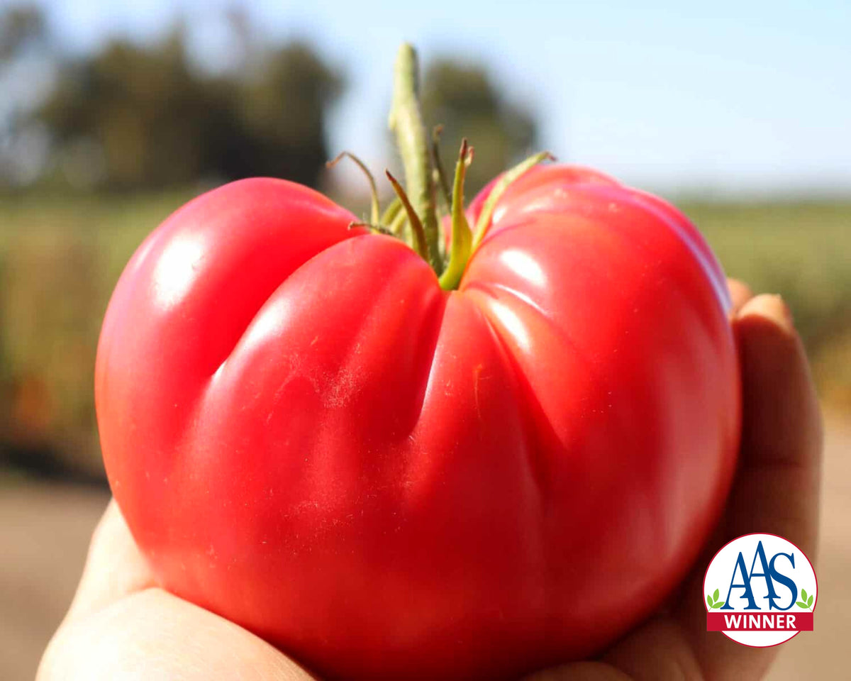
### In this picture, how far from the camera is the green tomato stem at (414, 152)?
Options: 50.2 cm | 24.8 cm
24.8 cm

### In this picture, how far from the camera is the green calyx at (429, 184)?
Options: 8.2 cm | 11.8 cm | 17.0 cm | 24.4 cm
24.4 cm

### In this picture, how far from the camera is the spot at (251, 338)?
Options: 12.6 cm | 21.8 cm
21.8 cm

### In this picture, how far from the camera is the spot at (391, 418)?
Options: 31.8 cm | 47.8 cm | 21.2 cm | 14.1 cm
21.2 cm

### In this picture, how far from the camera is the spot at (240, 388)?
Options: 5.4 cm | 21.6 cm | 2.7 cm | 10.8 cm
21.6 cm

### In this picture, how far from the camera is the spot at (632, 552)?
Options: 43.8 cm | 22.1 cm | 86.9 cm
22.1 cm

